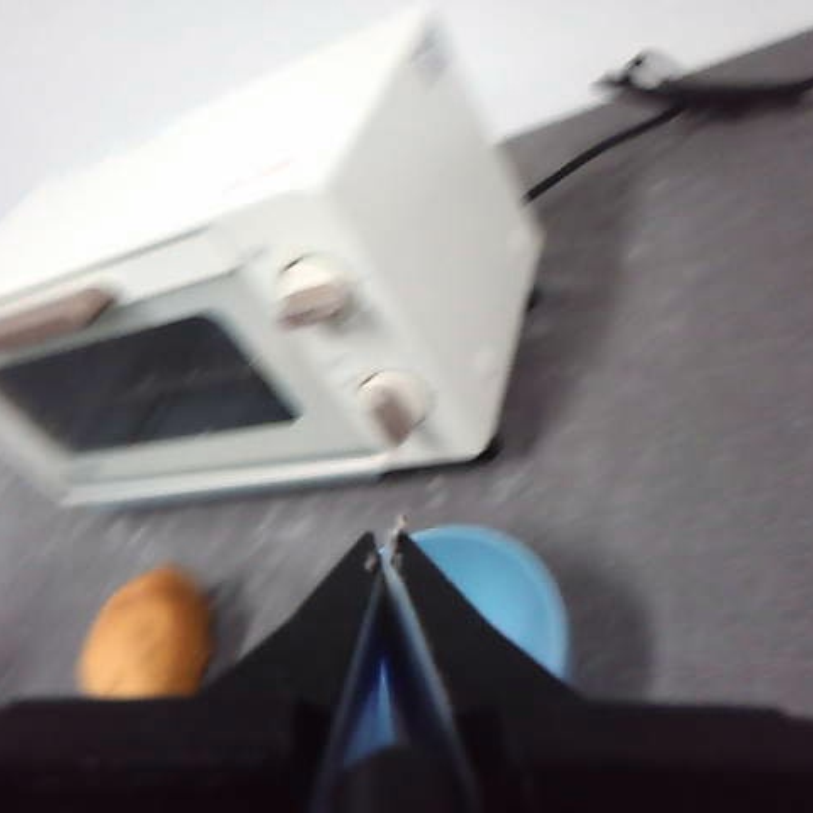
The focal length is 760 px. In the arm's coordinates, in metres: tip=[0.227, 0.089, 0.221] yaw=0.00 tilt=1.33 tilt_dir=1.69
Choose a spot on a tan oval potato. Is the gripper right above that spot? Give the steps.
Tan oval potato: pixel (146, 647)
Going straight down, the gripper lands: below the image
Offset right in the image ~ -0.215 m
Offset up in the image ~ 0.156 m
Image right, in the arm's axes = (cos(yaw), sin(yaw)) = (cos(0.00), sin(0.00)) = (1.000, 0.000)
Image up, in the arm's axes = (-sin(yaw), cos(yaw)) = (0.000, 1.000)
Move = offset right * image right + offset up * image up = -0.215 * (1.000, 0.000) + 0.156 * (0.000, 1.000) = (-0.215, 0.156) m
Target = tip + move = (0.227, 0.089) + (-0.215, 0.156) = (0.012, 0.245) m
Distance to move = sqrt((-0.215)**2 + 0.156**2) = 0.266 m
Lined up (within 0.02 m)? 0.266 >= 0.02, so no
